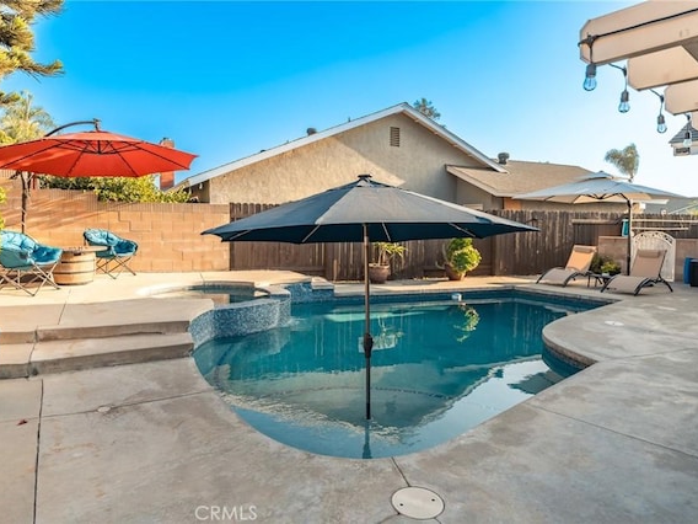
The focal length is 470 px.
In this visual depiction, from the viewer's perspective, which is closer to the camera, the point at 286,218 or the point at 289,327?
the point at 286,218

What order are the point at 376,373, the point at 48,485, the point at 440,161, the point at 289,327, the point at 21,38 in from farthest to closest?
the point at 440,161, the point at 21,38, the point at 289,327, the point at 376,373, the point at 48,485

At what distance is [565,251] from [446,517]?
15176 mm

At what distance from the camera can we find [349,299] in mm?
10750

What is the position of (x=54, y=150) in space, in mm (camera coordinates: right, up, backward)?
(-5529, 2091, -8875)

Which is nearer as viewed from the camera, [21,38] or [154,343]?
[154,343]

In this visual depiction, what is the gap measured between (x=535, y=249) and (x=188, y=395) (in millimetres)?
13689

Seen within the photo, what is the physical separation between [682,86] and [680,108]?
0.22m

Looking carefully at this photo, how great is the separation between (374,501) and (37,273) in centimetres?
830

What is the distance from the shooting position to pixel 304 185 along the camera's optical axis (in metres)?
16.2

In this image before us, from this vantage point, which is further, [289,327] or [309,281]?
[309,281]

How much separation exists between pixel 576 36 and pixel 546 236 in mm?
12904

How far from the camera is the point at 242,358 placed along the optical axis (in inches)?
262

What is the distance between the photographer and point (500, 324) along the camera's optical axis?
9.20m

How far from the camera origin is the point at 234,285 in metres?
10.4

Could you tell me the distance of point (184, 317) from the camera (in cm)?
585

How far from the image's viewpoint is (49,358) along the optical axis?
4512mm

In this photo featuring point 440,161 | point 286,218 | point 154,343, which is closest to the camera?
point 286,218

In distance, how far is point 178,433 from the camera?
3.30 metres

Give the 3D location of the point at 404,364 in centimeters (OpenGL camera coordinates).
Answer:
(78, -143, -660)

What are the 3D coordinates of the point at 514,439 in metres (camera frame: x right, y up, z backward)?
(1.13, -1.21, -3.23)

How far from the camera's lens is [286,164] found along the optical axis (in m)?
15.9

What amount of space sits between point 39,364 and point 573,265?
41.4 ft
